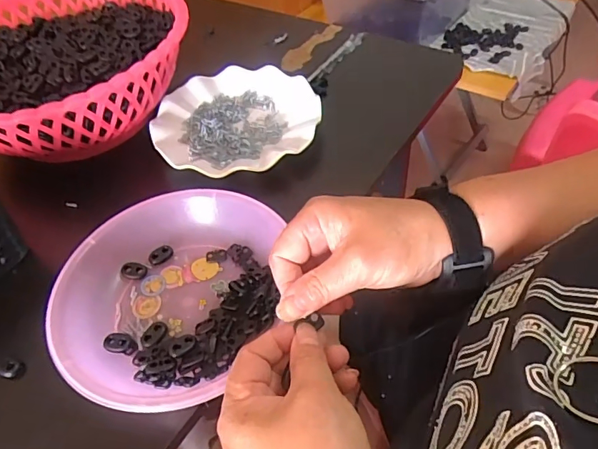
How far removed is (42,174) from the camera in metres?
0.501

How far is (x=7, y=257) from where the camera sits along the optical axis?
415 millimetres

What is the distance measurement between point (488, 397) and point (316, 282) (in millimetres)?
111

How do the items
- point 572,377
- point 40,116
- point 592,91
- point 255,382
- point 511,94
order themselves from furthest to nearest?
point 592,91 → point 511,94 → point 40,116 → point 255,382 → point 572,377

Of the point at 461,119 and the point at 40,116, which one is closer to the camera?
the point at 40,116

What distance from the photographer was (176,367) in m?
0.342

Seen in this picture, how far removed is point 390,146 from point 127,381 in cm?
38.4

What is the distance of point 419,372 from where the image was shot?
48.6 centimetres

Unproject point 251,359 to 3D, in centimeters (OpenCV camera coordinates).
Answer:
(-2.8, 7.8, 26.6)

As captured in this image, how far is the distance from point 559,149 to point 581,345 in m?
0.868

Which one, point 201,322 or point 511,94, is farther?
point 511,94

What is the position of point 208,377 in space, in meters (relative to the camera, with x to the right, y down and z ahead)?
(-0.066, 0.110, 0.334)

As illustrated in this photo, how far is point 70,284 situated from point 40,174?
19.0 centimetres

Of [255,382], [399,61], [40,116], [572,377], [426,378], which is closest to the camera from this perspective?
[572,377]

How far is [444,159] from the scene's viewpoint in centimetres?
145.5

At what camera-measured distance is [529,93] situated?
50.63 inches

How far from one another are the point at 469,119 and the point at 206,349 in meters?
1.228

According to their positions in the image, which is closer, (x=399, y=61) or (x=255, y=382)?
(x=255, y=382)

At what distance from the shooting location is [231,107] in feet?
1.763

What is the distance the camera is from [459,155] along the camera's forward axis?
1.458 metres

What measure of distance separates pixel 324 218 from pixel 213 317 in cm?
14.1

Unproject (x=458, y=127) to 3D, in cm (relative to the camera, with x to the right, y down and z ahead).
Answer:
(49.7, -30.2, 144.1)

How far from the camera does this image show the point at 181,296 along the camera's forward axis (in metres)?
0.387
